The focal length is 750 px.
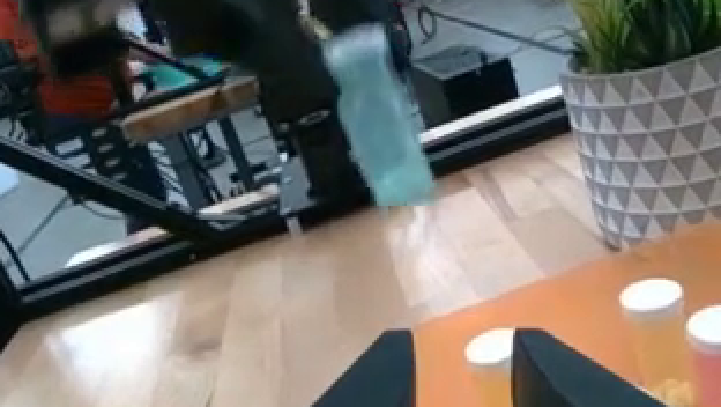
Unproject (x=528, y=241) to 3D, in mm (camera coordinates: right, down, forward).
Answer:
(127, 29, 559)

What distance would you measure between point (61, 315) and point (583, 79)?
564mm

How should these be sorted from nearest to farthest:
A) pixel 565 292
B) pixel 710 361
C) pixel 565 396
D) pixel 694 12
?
1. pixel 565 396
2. pixel 710 361
3. pixel 565 292
4. pixel 694 12

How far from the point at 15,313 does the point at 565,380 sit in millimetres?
788

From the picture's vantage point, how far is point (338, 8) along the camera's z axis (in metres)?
0.317

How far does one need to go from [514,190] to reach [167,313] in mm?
325

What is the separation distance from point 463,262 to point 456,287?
1.58 inches

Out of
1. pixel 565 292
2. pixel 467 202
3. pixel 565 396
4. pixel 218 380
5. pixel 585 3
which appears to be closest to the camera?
pixel 565 396

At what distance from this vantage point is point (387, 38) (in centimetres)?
29.4

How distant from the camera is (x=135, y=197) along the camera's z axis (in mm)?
764

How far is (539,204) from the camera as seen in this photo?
0.616 meters

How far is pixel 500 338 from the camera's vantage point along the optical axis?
0.329 meters

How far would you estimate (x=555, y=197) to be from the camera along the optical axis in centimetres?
62.0

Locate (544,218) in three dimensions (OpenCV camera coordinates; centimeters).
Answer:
(14.6, 1.2, 58.8)

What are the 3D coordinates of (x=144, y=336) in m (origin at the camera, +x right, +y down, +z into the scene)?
(-0.180, 0.112, 0.640)

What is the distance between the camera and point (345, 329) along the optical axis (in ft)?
1.741

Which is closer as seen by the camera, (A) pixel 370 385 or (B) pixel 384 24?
(A) pixel 370 385

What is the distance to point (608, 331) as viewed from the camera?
0.355 m

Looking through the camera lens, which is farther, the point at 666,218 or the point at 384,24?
the point at 666,218

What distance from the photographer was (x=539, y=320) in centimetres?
35.4

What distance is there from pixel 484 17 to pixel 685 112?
12.943 ft

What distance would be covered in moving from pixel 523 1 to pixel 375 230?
12.634 feet

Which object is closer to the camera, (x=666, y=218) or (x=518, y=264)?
(x=666, y=218)
